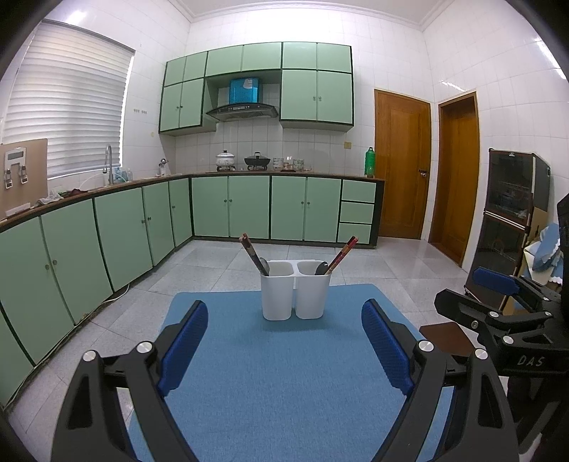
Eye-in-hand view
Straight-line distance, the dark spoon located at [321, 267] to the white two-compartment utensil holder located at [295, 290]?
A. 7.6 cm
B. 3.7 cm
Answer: A. 7.6 cm
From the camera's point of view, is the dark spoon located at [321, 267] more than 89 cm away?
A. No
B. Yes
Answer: A. No
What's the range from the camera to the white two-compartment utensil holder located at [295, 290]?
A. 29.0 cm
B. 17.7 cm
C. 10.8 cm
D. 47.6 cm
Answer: D. 47.6 cm
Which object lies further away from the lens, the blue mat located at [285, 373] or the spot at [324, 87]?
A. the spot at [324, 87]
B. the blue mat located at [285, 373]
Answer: A. the spot at [324, 87]
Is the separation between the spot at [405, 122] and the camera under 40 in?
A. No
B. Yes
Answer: A. No
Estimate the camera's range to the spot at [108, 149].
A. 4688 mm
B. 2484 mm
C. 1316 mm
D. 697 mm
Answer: C. 1316 mm
